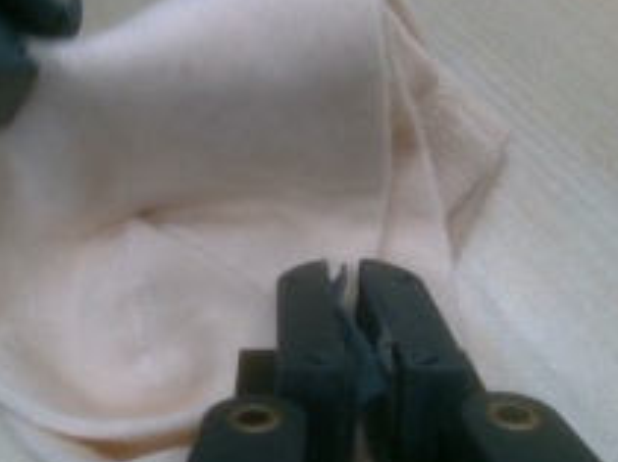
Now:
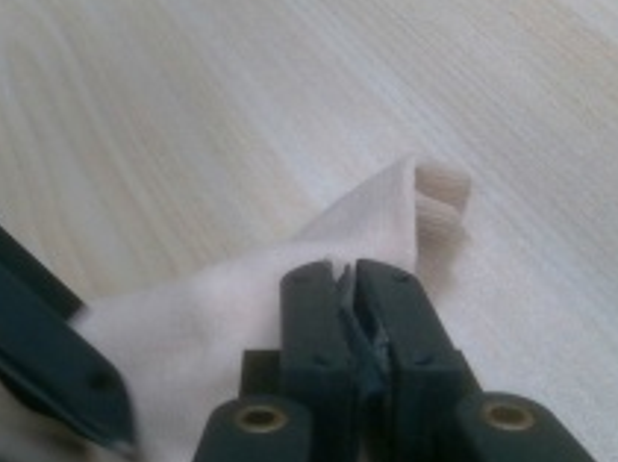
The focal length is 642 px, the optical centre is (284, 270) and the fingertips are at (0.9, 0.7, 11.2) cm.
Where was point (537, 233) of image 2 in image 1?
[570, 178]
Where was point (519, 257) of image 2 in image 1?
[553, 203]
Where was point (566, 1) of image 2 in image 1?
out of view
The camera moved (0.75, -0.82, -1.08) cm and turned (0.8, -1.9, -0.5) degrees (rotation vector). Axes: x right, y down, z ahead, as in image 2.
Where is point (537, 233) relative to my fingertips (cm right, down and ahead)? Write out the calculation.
In image 1: (570, 178)
Lens distortion: small
Without the rotation = (570, 178) rotated by (-0.8, 1.9, 0.5) degrees = (596, 188)
Disparity in x = 596 − 537 = 59 px
Pixels from centre = 596 − 284 = 312 px
Depth = (focal length × move right − pixels from centre × move ahead) ÷ disparity = (642 × 0.75 − 312 × (-1.08)) ÷ 59 = (481.5 − (-336.96)) ÷ 59 = 818.46 ÷ 59 = 13.9 cm
Right of the camera = (x − centre x) × depth ÷ focal length = (537 − 284) × 13.9 ÷ 642 = 5.5 cm
Down from the camera = (y − centre y) × depth ÷ focal length = (233 − 270) × 13.9 ÷ 642 = -0.8 cm
Offset = (right, down, depth) − fingertips = (5.5, -0.8, 13.9) − (0.9, 0.7, 11.2) = (4.6, -1.5, 2.7) cm
Would the fingertips close on that exact spot? no
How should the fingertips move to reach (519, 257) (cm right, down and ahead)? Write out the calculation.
In image 1: (553, 203)
Lens distortion: small
Without the rotation = (553, 203) rotated by (-0.8, 1.9, 0.5) degrees = (579, 214)
Disparity in x = 579 − 519 = 60 px
Pixels from centre = 579 − 284 = 295 px
Depth = (focal length × move right − pixels from centre × move ahead) ÷ disparity = (642 × 0.75 − 295 × (-1.08)) ÷ 60 = (481.5 − (-318.6)) ÷ 60 = 800.1 ÷ 60 = 13.3 cm
Right of the camera = (x − centre x) × depth ÷ focal length = (519 − 284) × 13.3 ÷ 642 = 4.9 cm
Down from the camera = (y − centre y) × depth ÷ focal length = (257 − 270) × 13.3 ÷ 642 = -0.3 cm
Offset = (right, down, depth) − fingertips = (4.9, -0.3, 13.3) − (0.9, 0.7, 11.2) = (4.0, -1.0, 2.1) cm
Would the fingertips close on that exact spot? no
